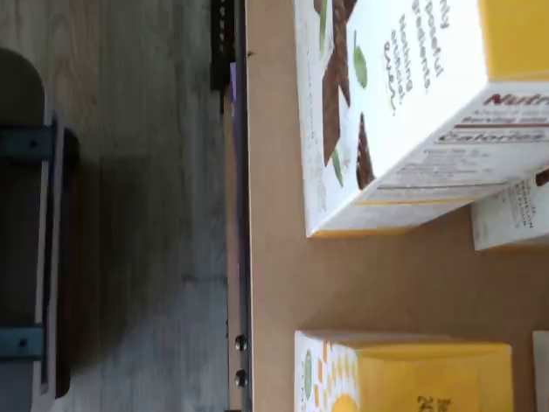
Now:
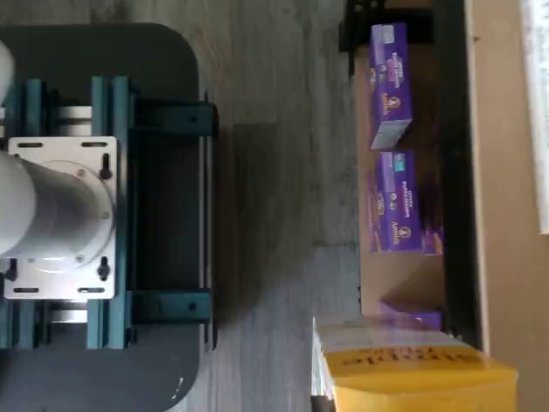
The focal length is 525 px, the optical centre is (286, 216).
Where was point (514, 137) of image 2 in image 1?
[284, 146]
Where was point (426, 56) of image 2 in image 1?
hidden
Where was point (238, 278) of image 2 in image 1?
[100, 317]
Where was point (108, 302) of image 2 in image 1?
out of view
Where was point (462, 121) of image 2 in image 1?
[244, 132]
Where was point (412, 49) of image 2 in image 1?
hidden
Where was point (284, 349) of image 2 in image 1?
[148, 391]
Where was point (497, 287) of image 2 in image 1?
[266, 287]
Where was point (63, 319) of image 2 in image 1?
out of view
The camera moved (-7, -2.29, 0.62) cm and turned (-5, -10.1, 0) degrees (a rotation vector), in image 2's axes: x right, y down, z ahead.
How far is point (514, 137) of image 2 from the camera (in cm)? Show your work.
Match in image 1: (284, 146)
Lens distortion: small
Without the rotation = (284, 146) rotated by (5, 10.1, 0) degrees = (378, 97)
Shift in x = 378 - 514 = -136 px
Pixels from centre = 378 - 286 = 92 px
Depth = (focal length * move right - pixels from centre * move ahead) / shift = (525 * (-7) - 92 * 0.62) / (-136) = (-3675 - 57.04) / (-136) = -3732.04 / (-136) = 27.4 cm
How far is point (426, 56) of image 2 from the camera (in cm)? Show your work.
Match in image 1: hidden, so can't triangulate
Depth ≈ 95.6 cm
